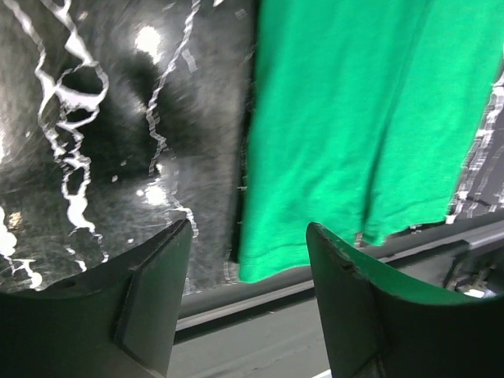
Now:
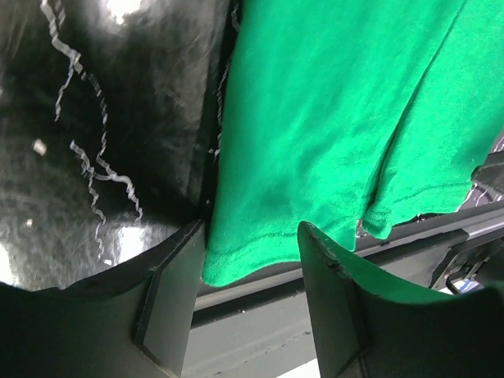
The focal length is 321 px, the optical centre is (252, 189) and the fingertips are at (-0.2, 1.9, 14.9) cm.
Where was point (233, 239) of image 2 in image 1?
[259, 247]
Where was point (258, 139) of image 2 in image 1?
[271, 176]
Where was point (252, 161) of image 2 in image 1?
[267, 192]
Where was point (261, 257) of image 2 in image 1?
[281, 262]
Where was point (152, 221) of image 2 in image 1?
[204, 238]
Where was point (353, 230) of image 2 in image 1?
[353, 240]
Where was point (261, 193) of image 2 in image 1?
[276, 214]
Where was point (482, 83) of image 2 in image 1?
[440, 120]
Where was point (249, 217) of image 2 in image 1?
[269, 231]
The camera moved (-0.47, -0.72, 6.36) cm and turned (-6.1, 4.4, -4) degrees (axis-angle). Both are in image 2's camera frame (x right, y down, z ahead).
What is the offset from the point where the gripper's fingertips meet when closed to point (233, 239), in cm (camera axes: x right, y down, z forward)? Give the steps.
In image 1: (259, 247)
Lens distortion: small
With the camera's turn undone = (259, 247) rotated by (6.1, -4.4, 4) degrees = (232, 212)
Parallax in y = 212 - 239 = -27 px
Pixels from centre = 212 - 189 = 23 px
Depth = (focal length × move down - pixels from centre × move ahead) / parallax = (321 × (-0.72) - 23 × 6.36) / (-27) = (-231.12 - 146.28) / (-27) = -377.4 / (-27) = 14.0 cm
Right of the camera = (x - centre x) × depth / focal length = (233 - 252) × 14.0 / 321 = -0.8 cm
Down from the camera = (y - centre y) × depth / focal length = (239 - 189) × 14.0 / 321 = 2.2 cm
Offset = (right, down, depth) - fingertips = (-0.8, 2.2, 14.0) - (-0.2, 1.9, 14.9) = (-0.6, 0.3, -0.9) cm
Between the fingers? yes
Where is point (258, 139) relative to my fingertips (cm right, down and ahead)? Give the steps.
In image 1: (271, 176)
Lens distortion: small
With the camera's turn undone = (271, 176) rotated by (6.1, -4.4, 4) degrees = (248, 142)
Parallax in x = 248 - 258 = -10 px
Pixels from centre = 248 - 252 = -4 px
Depth = (focal length × move right - pixels from centre × move ahead) / parallax = (321 × (-0.47) - (-4) × 6.36) / (-10) = (-150.87 - (-25.44)) / (-10) = -125.43 / (-10) = 12.5 cm
Right of the camera = (x - centre x) × depth / focal length = (258 - 252) × 12.5 / 321 = 0.2 cm
Down from the camera = (y - centre y) × depth / focal length = (139 - 189) × 12.5 / 321 = -1.9 cm
Offset = (right, down, depth) - fingertips = (0.2, -1.9, 12.5) - (-0.2, 1.9, 14.9) = (0.4, -3.8, -2.4) cm
Between the fingers? no
